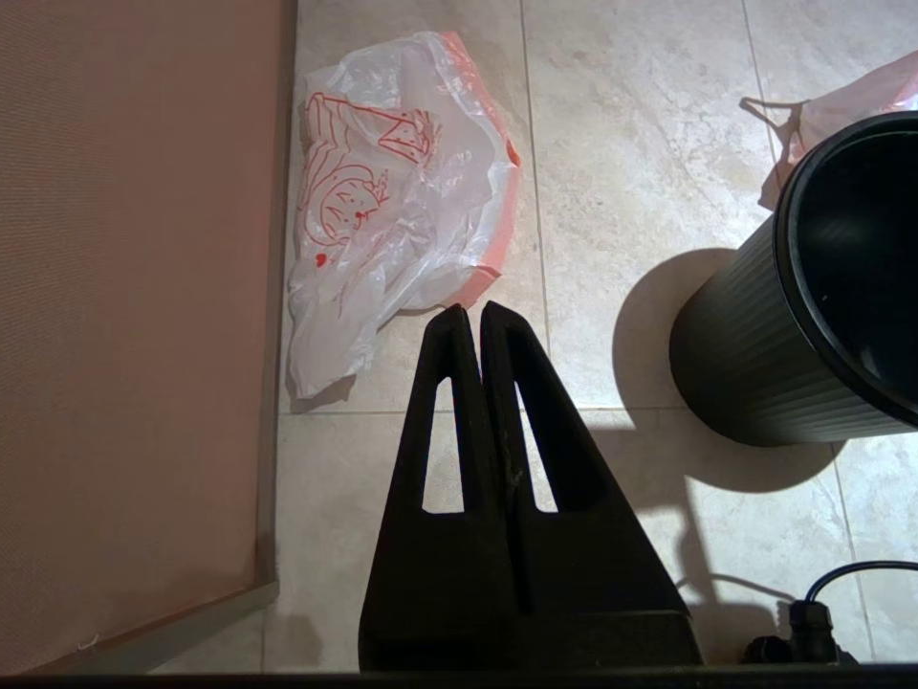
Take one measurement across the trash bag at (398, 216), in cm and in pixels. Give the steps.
Physical size ~ 24.3 cm
Endpoints: (295, 209), (512, 225)
Size in the image = sqrt((512 - 295)**2 + (225 - 209)**2) = 218 px
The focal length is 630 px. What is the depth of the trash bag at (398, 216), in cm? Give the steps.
Distance from the camera = focal length * physical size / size in the image = 630 * 24.3 / 218 = 70.2 cm
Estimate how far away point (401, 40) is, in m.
0.771
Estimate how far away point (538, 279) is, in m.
0.726
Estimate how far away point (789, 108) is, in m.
0.811
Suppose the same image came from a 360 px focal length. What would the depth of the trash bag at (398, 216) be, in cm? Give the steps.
Distance from the camera = focal length * physical size / size in the image = 360 * 24.3 / 218 = 40.1 cm
